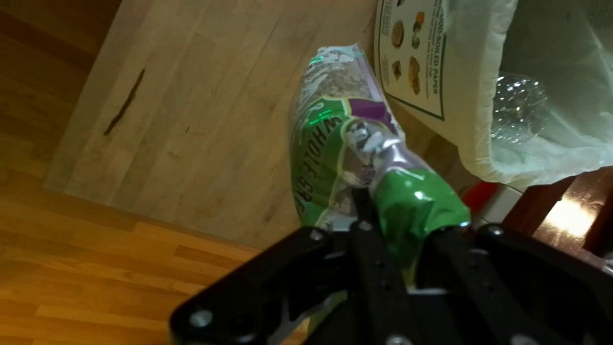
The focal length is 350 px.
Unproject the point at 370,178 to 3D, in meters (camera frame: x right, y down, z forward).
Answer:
(0.026, 0.002, 0.145)

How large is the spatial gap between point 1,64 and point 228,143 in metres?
1.06

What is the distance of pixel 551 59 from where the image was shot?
0.37 meters

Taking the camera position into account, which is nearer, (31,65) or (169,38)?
(169,38)

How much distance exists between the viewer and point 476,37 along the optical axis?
259 millimetres

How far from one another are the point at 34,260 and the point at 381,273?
165.5 cm

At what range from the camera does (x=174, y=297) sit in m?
1.62

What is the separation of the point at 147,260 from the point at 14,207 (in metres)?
0.50

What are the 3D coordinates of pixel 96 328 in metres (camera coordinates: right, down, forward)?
(-0.932, 0.681, 1.543)

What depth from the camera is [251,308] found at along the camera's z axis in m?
0.09

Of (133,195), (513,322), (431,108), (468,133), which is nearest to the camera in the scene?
(513,322)

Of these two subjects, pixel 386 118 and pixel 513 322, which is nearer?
pixel 513 322

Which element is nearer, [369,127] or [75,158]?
[369,127]

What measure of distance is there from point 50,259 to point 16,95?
0.63 metres

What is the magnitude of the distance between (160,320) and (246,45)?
1.63 metres

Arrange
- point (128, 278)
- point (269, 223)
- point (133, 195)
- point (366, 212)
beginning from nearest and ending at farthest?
point (366, 212), point (133, 195), point (269, 223), point (128, 278)

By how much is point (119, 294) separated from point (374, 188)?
66.73 inches

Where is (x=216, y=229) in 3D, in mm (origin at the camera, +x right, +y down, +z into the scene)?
(-124, 75, 474)

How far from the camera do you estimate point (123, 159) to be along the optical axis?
393 mm

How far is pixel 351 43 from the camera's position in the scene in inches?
17.27

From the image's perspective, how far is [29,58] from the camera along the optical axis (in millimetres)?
1067

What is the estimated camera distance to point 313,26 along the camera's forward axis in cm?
41.2

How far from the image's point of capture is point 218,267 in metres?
1.65
